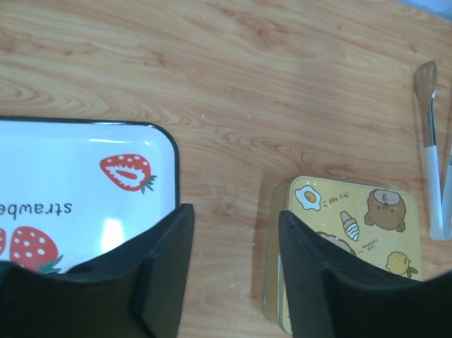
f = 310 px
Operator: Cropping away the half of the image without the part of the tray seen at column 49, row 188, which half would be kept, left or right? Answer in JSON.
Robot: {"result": "left"}
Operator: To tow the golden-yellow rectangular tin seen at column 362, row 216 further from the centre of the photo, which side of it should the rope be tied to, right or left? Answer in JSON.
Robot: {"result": "right"}
